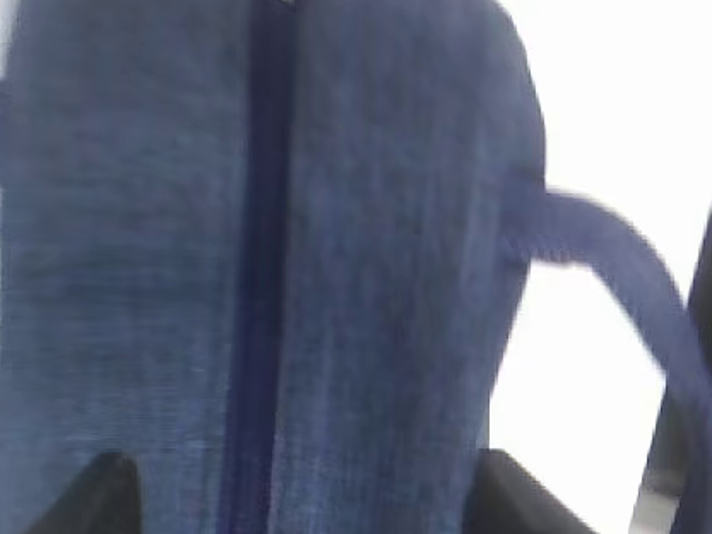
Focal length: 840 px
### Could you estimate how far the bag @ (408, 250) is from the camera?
17.1 centimetres

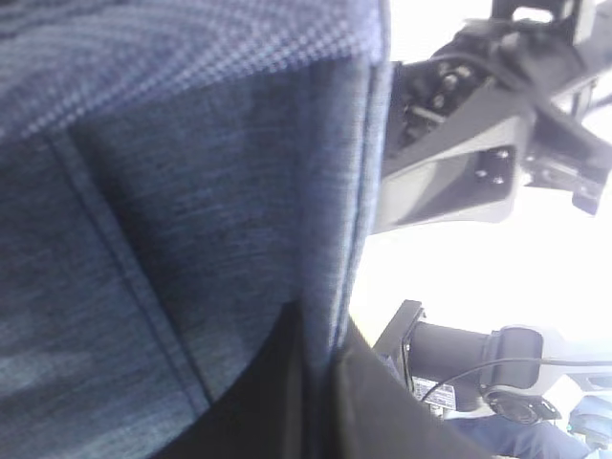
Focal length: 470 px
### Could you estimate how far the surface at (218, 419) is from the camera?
7.1 centimetres

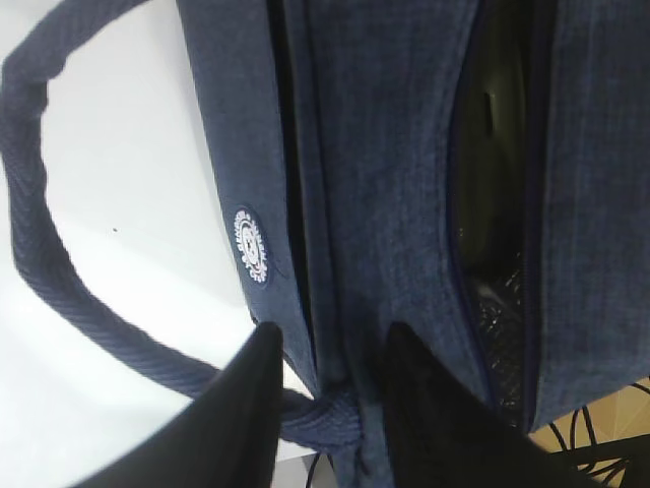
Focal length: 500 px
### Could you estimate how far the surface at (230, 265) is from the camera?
30.9 centimetres

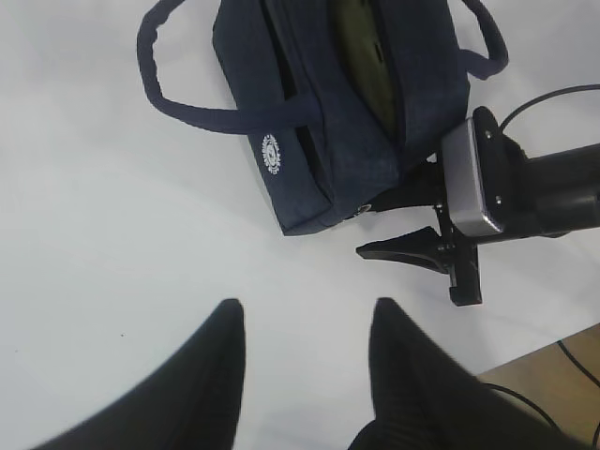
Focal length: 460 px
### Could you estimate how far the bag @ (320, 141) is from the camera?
29.6 centimetres

